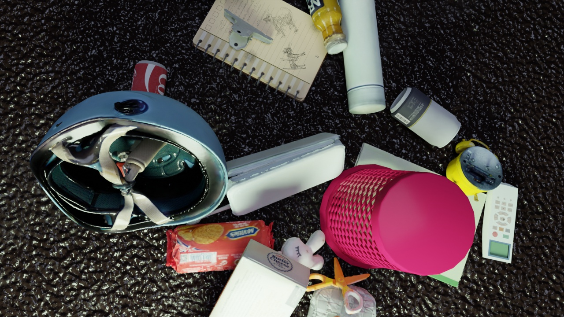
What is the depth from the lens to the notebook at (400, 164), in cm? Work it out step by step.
Edges: (355, 164), (480, 218)
True size across the line of sight ≈ 24.8 cm
Size in pixels = √((480 − 355)² + (218 − 164)²) = 136 px
Focal length ≈ 400 px
Distance = focal length × true size / size in pixels = 400 × 24.8 / 136 = 72.9 cm
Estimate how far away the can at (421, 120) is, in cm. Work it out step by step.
Edges: (397, 96), (454, 137)
True size across the line of sight ≈ 12.7 cm
Size in pixels = √((454 − 397)² + (137 − 96)²) = 70 px
Distance = focal length × true size / size in pixels = 400 × 12.7 / 70 = 72.6 cm
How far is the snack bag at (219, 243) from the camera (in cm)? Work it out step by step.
Edges: (166, 250), (274, 242)
True size across the line of sight ≈ 17.5 cm
Size in pixels = √((274 − 166)² + (250 − 242)²) = 108 px
Distance = focal length × true size / size in pixels = 400 × 17.5 / 108 = 64.8 cm
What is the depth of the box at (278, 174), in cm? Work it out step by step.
Edges: (226, 192), (344, 156)
True size across the line of sight ≈ 20.9 cm
Size in pixels = √((344 − 226)² + (192 − 156)²) = 123 px
Distance = focal length × true size / size in pixels = 400 × 20.9 / 123 = 68.0 cm
